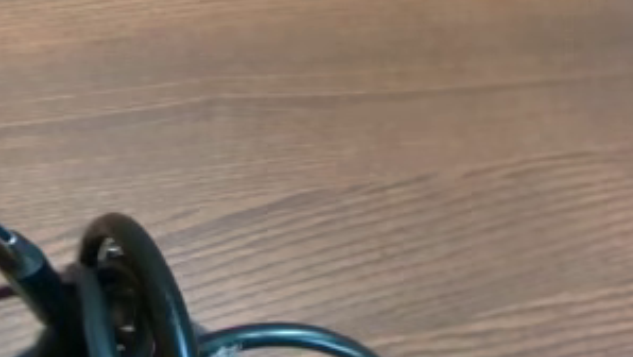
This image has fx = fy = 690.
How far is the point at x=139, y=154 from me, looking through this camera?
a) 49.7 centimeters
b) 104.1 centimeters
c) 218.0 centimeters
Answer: a) 49.7 centimeters
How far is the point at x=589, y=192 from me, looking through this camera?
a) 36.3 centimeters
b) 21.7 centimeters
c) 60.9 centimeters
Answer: c) 60.9 centimeters
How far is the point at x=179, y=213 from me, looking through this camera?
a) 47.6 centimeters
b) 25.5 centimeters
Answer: a) 47.6 centimeters
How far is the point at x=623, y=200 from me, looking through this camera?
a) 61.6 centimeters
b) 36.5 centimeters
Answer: a) 61.6 centimeters
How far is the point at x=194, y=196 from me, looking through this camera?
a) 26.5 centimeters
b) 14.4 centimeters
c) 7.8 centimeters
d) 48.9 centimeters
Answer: d) 48.9 centimeters
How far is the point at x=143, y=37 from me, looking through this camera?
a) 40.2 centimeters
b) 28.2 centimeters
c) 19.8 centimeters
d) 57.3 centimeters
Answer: d) 57.3 centimeters
